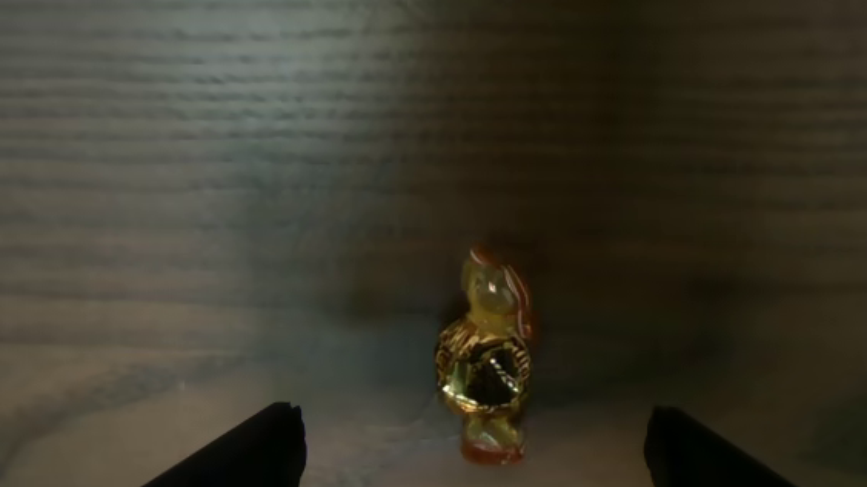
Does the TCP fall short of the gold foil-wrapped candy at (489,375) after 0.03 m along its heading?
No.
